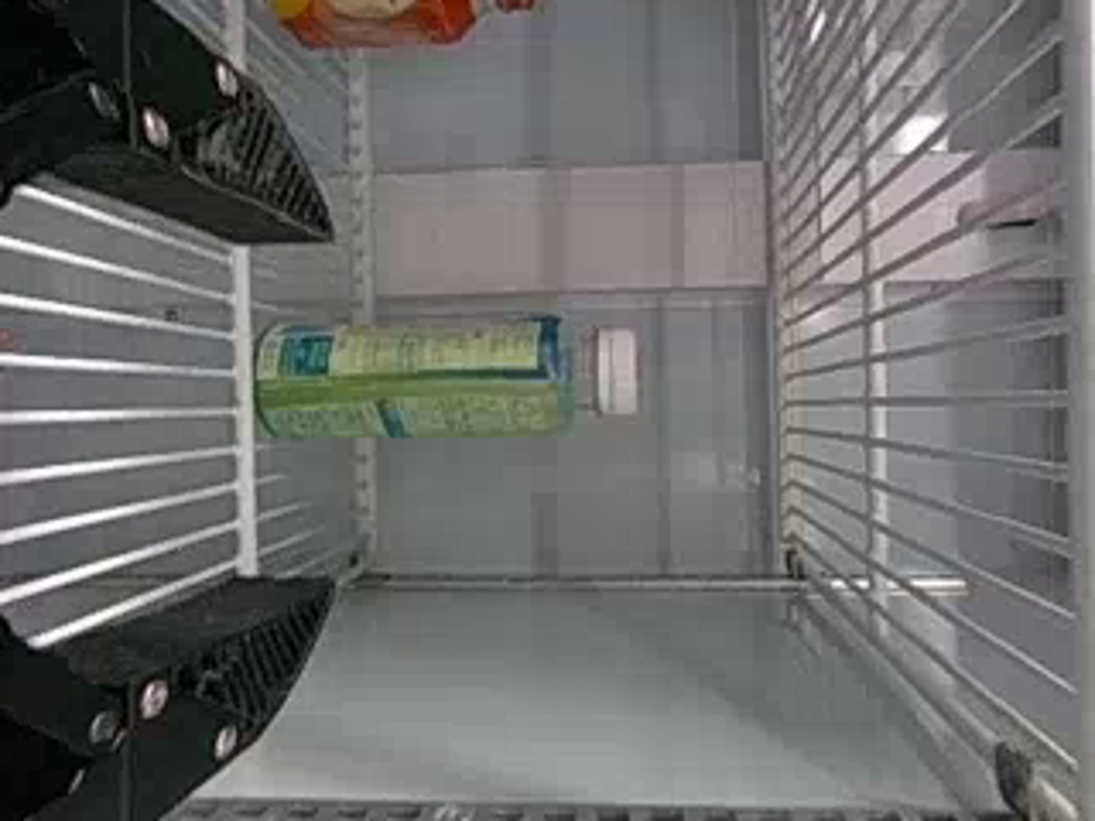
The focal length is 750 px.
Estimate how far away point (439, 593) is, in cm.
46.1
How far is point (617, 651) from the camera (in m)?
0.34
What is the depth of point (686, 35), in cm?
50.7
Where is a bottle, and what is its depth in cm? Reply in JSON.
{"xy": [497, 378], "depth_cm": 33.2}
